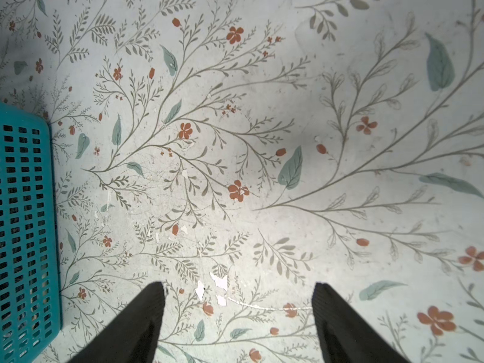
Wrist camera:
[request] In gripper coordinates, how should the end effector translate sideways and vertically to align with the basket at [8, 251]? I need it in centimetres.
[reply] left: 25.1 cm, down: 7.6 cm
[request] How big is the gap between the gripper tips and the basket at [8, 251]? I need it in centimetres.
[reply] 28.0 cm
